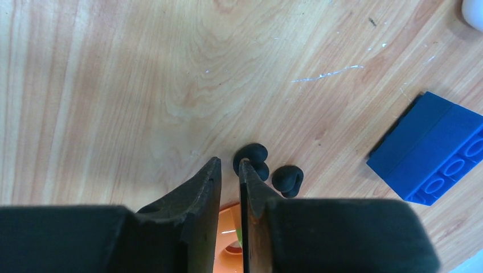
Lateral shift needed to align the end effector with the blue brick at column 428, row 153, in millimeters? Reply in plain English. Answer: To be in line with the blue brick at column 428, row 153, the fingertips should slide 123 mm right.
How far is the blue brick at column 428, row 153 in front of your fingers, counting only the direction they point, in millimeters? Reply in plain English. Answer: The axial distance from the jaws to the blue brick at column 428, row 153 is 6 mm.
